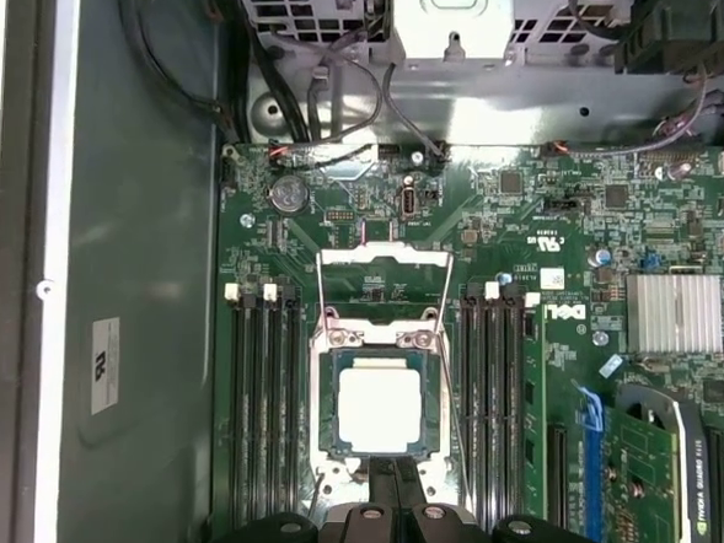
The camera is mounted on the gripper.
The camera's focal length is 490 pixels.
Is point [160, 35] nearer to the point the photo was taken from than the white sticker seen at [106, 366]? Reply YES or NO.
NO
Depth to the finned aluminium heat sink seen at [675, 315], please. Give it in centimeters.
~25 centimetres
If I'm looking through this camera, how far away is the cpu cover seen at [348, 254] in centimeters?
~27 centimetres
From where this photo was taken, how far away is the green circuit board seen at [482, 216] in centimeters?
~27 centimetres
